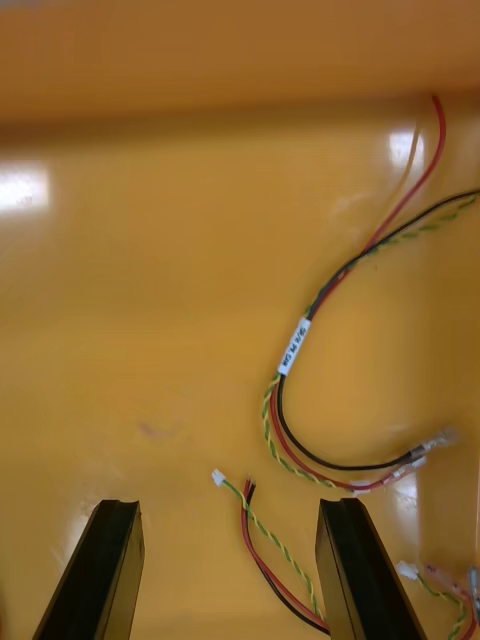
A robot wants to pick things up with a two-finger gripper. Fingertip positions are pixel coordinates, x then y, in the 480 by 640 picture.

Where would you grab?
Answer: [[303, 498], [331, 447]]

